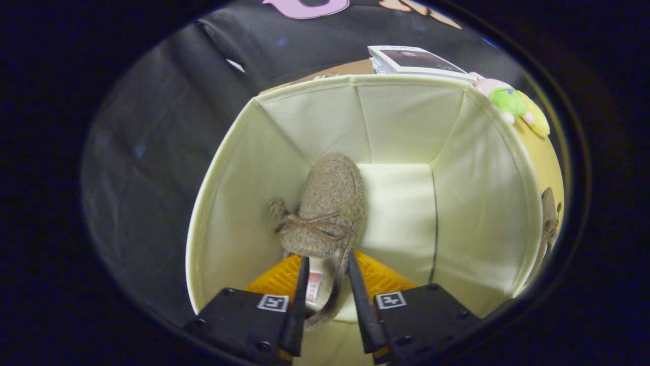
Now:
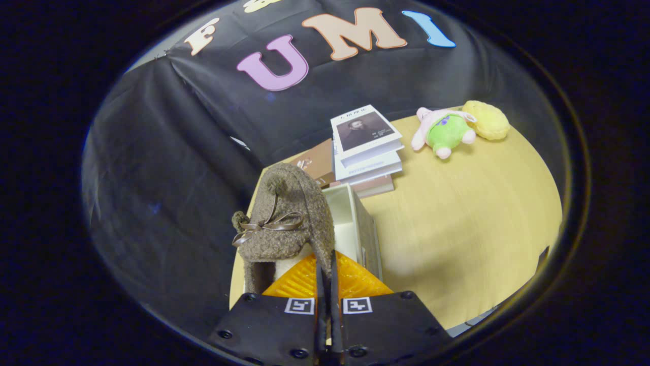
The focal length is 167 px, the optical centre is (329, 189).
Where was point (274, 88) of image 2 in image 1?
[300, 16]
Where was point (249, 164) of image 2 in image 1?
[244, 89]
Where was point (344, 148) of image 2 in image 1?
[398, 64]
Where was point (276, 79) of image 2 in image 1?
[305, 8]
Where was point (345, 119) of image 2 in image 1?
[391, 48]
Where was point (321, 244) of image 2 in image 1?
moved
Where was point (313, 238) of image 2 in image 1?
moved
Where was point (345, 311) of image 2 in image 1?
on the gripper
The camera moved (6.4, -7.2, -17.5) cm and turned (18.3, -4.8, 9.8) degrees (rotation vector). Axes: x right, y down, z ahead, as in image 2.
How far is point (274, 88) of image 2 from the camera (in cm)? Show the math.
Match in image 1: (300, 16)
Lens distortion: too large to triangulate
Depth by eye ~ 63.5 cm
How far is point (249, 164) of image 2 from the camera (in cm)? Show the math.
Match in image 1: (244, 89)
Lens distortion: too large to triangulate
Depth by eye ~ 90.6 cm
